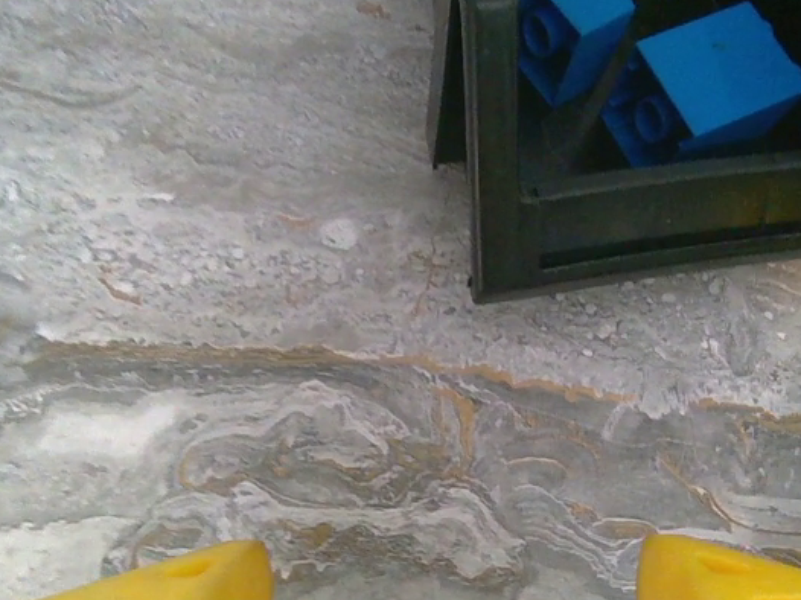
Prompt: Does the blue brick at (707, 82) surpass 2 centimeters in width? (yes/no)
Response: yes

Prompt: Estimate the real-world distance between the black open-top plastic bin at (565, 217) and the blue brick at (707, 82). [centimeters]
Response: Close to 6.4 centimeters.

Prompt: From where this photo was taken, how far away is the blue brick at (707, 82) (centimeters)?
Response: The depth is 15.9 centimeters.

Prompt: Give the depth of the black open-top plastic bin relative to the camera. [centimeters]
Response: Looks like 13.6 centimeters.

